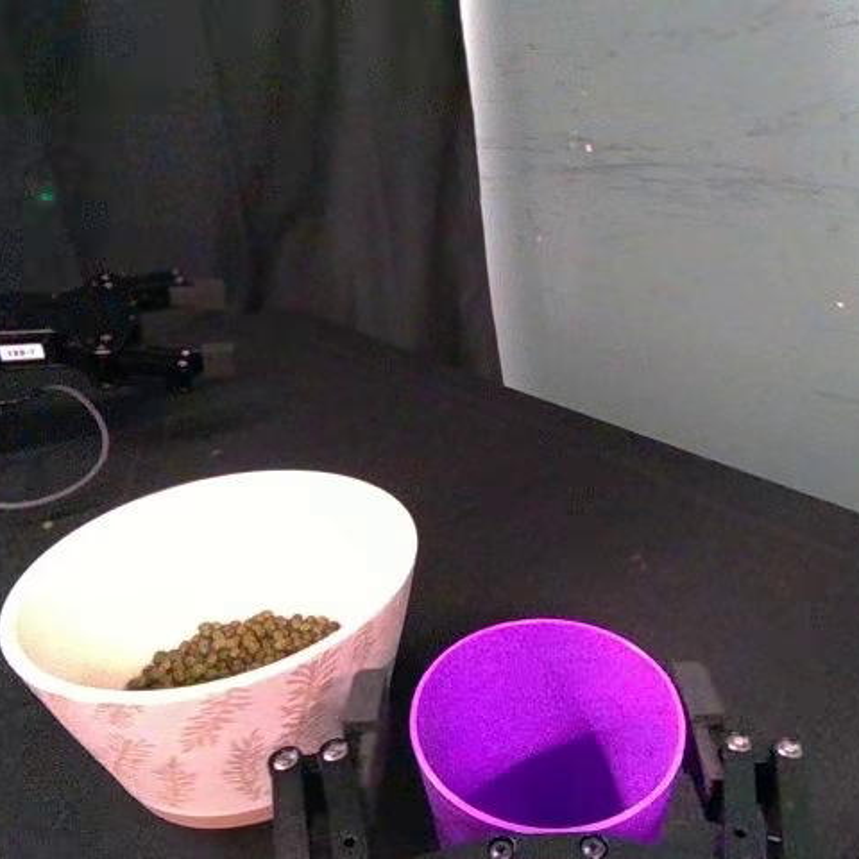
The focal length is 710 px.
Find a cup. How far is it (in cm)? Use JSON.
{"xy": [233, 546], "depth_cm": 29.6}
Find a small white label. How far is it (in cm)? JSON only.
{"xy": [13, 349], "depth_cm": 38.6}
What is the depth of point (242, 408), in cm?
59.2
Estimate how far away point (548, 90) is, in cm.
85.3
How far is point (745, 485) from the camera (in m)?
0.420
